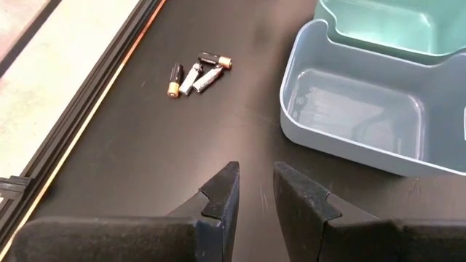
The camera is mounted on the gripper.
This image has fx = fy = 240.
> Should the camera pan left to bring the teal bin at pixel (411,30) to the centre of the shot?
No
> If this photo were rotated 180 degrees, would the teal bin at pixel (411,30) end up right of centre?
No
